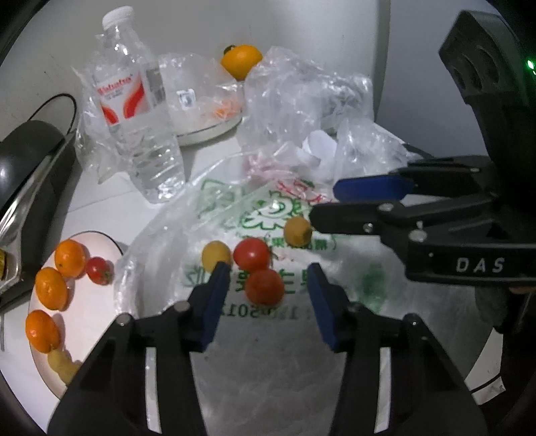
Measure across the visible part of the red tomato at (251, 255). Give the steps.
Physical span ≈ 2.9 cm
Opposite edges: (232, 255), (271, 255)
Span in the image = 271 - 232 = 39 px
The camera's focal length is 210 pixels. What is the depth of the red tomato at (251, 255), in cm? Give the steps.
Depth = focal length · physical span / span in the image = 210 · 2.9 / 39 = 15.6 cm
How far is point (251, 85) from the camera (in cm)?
17.4
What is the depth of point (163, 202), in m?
0.222
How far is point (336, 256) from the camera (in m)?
0.169
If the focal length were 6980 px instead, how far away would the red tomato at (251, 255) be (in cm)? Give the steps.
Depth = focal length · physical span / span in the image = 6980 · 2.9 / 39 = 519.0 cm
